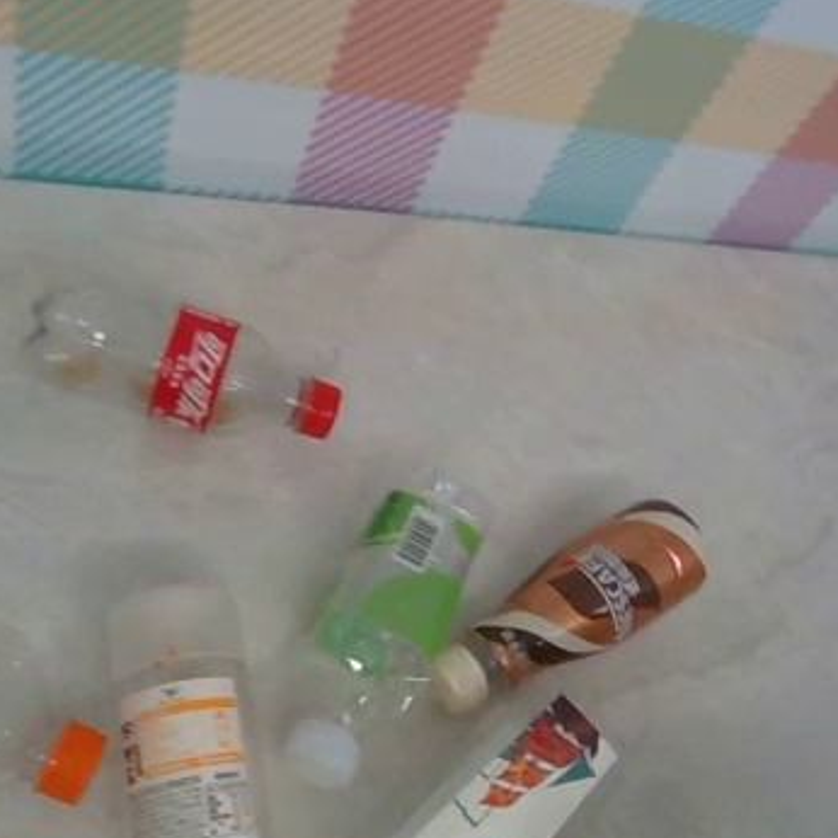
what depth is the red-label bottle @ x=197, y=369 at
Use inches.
I'd say 18.3 in.

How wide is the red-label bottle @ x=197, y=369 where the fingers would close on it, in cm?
I'd put it at 3.3 cm.

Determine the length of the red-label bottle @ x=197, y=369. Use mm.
54 mm end to end.

